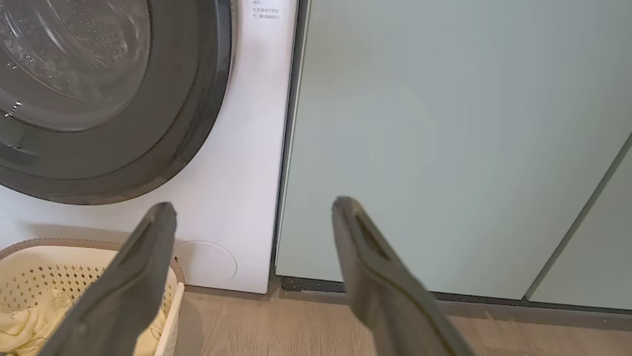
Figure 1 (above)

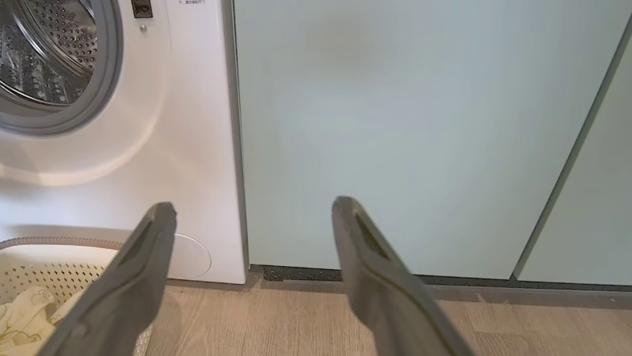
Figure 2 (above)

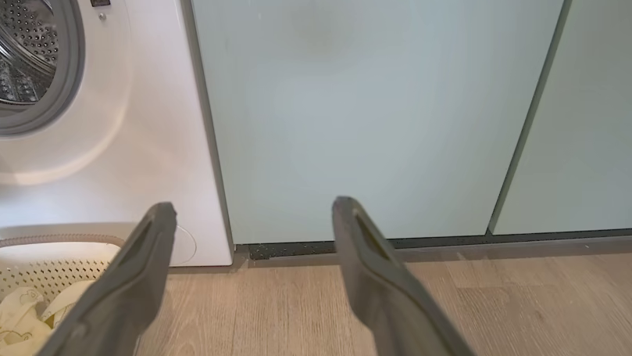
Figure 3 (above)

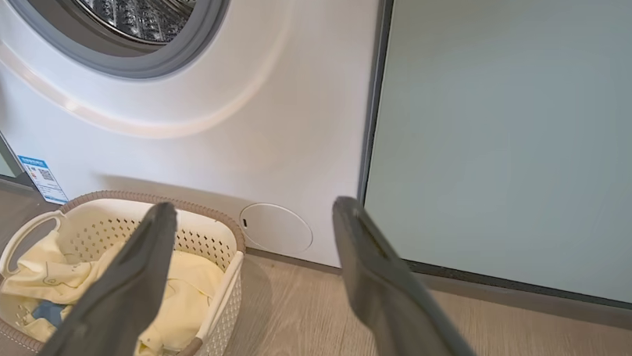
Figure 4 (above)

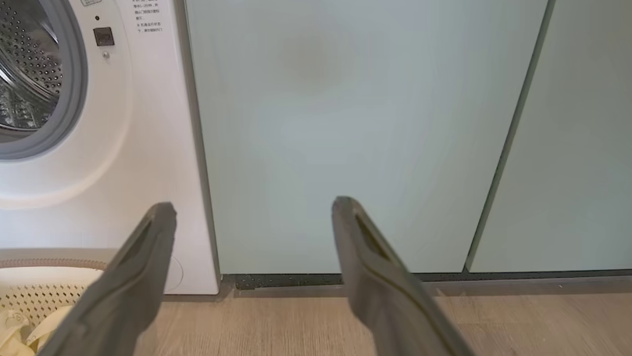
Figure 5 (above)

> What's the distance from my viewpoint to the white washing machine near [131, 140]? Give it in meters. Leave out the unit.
0.501
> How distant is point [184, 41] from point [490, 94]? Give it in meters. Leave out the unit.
0.387
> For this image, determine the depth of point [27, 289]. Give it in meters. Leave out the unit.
0.580
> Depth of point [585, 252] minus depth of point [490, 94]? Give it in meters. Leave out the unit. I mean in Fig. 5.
0.177
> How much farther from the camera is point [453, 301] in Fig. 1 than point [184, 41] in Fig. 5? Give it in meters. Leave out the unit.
0.305
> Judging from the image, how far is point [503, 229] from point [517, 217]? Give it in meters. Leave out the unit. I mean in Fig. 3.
0.029
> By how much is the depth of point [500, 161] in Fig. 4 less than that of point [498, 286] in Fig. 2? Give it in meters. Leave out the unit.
0.270
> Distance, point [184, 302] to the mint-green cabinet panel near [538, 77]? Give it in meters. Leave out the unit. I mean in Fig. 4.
0.427
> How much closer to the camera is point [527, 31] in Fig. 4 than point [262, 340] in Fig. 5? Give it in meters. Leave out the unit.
0.331
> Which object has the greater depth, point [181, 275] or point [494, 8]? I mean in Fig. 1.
point [181, 275]
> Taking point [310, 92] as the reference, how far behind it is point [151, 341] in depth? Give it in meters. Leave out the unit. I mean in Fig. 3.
0.102
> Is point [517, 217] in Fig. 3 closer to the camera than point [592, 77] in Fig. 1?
no
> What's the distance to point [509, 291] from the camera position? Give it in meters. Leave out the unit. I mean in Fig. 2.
0.743
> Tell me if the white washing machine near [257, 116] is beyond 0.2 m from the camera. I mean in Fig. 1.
yes
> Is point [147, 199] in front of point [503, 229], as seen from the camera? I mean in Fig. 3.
yes
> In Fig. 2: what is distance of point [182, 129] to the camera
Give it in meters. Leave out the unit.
0.490
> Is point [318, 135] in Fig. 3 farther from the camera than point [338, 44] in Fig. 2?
yes
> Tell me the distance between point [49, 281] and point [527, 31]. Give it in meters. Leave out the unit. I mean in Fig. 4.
0.567
